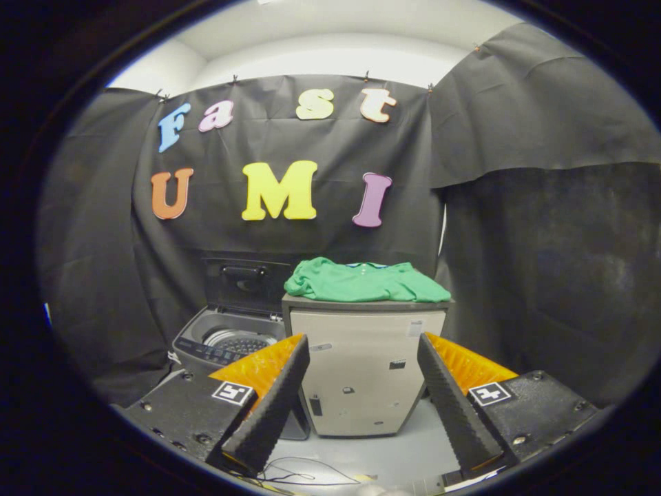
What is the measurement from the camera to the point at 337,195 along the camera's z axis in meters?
1.006

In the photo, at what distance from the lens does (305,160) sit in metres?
0.971

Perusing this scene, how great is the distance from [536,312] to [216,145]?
1.591 meters

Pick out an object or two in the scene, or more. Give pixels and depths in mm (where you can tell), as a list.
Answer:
- grey top-loading washing machine [216, 341]: 651 mm
- pale cabinet [361, 372]: 453 mm
- folded green garment [364, 281]: 546 mm
- pale floor [388, 455]

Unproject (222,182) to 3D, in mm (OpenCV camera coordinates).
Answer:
(-559, -370, 983)

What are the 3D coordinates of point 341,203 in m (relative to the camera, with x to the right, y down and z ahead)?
(0.046, -0.236, 1.013)

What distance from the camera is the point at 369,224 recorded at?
1030 mm

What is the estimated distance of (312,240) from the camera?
1.046 metres

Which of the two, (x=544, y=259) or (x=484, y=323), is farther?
(x=484, y=323)

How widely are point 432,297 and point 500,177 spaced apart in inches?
21.37

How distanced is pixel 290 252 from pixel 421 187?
2.358 ft

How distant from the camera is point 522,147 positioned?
359mm

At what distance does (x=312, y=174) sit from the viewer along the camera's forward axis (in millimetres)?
981

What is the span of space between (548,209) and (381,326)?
0.571 meters

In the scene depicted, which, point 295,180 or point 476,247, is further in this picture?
point 295,180

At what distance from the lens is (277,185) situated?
0.987m

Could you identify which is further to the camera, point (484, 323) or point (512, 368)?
point (484, 323)

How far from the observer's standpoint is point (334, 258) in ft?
3.515
